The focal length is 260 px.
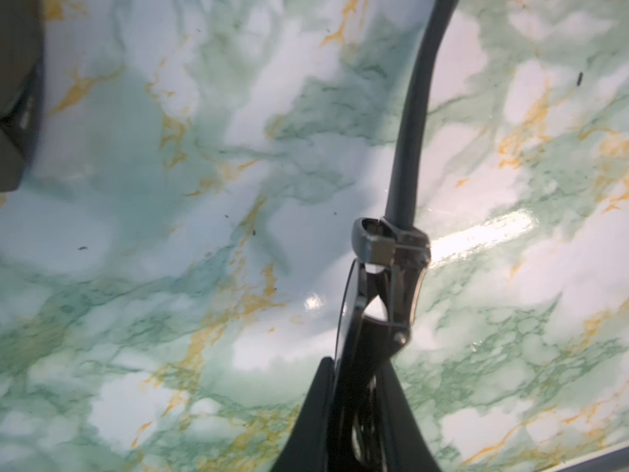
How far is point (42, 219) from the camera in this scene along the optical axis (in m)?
0.123

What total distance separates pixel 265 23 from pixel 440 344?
15.4 cm

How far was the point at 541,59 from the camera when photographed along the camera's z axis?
91mm

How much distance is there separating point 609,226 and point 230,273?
0.179 metres

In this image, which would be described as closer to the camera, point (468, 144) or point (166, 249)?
point (468, 144)

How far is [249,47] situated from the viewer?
0.322ft

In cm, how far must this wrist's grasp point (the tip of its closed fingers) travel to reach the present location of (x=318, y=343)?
4.0

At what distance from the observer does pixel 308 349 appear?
0.447 feet

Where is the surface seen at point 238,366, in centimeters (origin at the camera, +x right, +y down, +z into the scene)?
(-3.6, 6.1, 14.1)

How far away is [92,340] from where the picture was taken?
0.140 m

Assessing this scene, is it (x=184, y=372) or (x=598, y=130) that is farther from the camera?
(x=184, y=372)

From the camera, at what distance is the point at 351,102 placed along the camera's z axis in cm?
10.1

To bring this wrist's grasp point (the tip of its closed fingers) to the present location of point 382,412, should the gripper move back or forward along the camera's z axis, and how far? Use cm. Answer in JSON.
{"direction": "back", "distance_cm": 3.9}

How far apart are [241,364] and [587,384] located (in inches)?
7.55

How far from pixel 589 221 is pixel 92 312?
0.233 meters

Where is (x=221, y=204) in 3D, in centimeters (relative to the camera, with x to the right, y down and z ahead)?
(-3.8, -1.3, 11.7)

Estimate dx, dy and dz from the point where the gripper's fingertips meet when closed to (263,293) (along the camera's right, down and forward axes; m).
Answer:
(-0.036, -0.021, 0.031)

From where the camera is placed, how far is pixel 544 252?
114 mm

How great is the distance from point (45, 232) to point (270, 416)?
12.9 cm

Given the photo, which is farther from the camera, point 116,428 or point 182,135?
point 116,428

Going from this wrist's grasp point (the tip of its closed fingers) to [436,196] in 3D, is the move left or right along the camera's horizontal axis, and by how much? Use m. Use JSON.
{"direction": "right", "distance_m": 0.041}

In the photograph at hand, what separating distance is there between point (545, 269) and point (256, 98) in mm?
150

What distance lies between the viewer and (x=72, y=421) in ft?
0.508

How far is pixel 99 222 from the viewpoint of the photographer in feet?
0.401

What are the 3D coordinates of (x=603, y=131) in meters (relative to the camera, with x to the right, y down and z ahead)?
(0.125, -0.042, 0.096)
